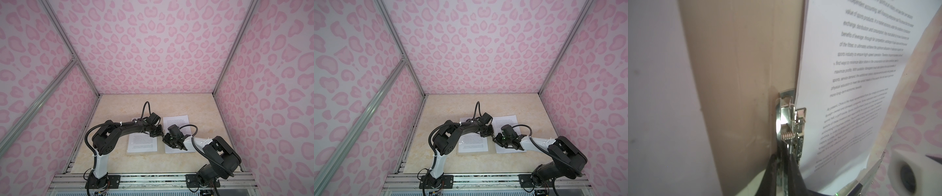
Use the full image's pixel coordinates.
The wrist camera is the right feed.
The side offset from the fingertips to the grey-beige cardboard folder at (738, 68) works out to 0.8 inches left.
